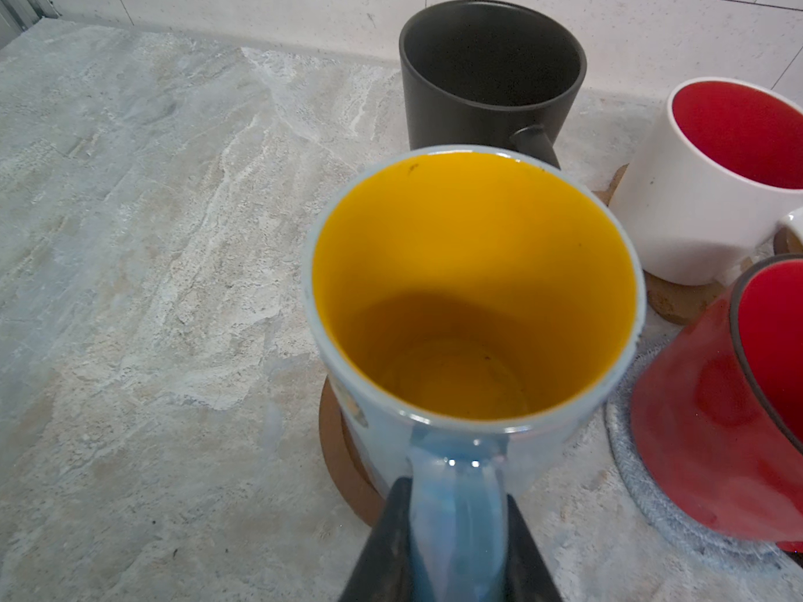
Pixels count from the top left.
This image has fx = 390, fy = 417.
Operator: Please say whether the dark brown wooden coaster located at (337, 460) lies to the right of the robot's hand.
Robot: No
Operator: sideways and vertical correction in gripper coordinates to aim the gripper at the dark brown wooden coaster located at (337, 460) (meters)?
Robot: 0.05 left; 0.06 down
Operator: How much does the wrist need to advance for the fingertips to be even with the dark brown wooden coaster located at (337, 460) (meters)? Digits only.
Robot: 0.07
